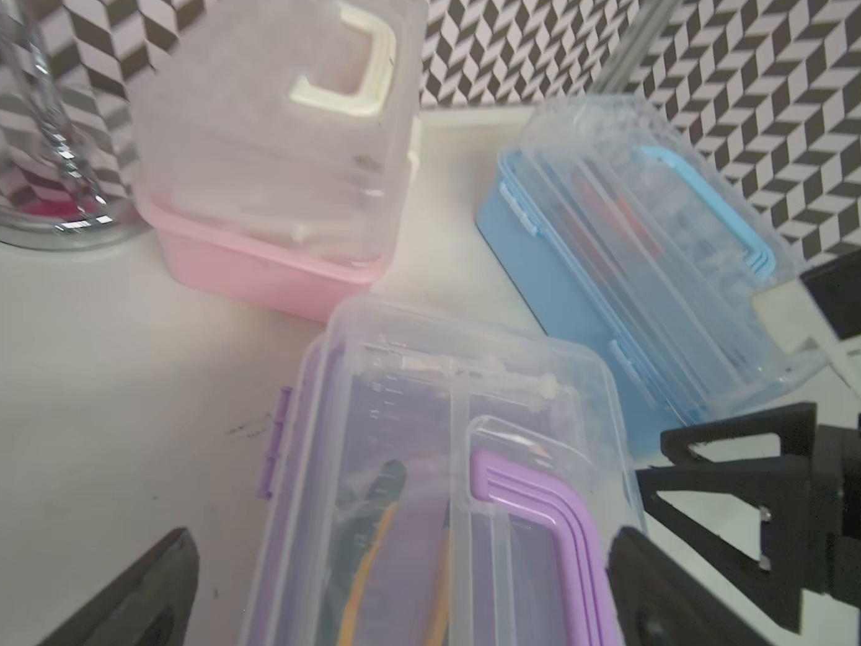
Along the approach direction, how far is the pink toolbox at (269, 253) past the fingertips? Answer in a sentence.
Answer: I'd say 6.9 inches.
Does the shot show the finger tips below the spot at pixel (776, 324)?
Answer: Yes.
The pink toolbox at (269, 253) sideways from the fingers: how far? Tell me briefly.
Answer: Around 2.5 inches left.
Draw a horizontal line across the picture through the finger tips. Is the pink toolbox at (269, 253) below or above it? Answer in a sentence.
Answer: The pink toolbox at (269, 253) appears above the finger tips in the picture.
